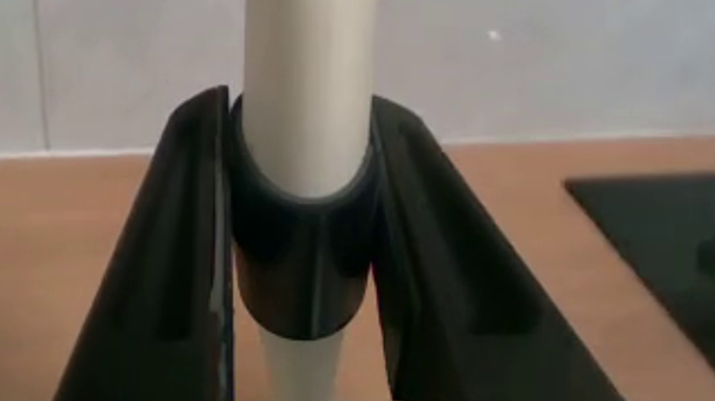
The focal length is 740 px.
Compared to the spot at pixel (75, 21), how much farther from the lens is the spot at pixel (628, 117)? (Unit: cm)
28.9 centimeters
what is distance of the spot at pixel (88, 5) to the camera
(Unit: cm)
57.6 centimeters
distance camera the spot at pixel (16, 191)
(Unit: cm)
57.8 centimeters
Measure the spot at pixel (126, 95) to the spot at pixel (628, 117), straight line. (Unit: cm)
56.0 centimeters
